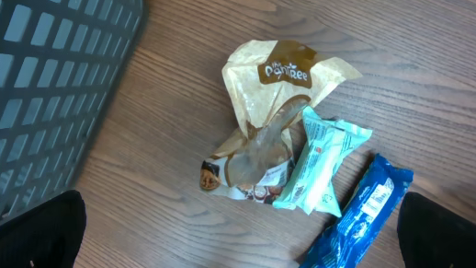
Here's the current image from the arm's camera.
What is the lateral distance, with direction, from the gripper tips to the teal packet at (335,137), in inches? right by 4.3 in
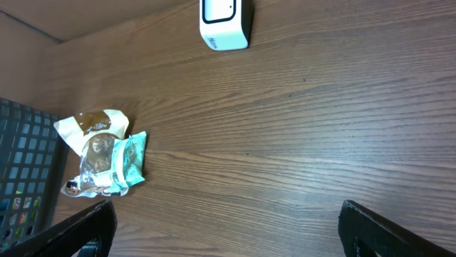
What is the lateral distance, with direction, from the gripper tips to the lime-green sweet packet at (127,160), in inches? left by 8.4 in
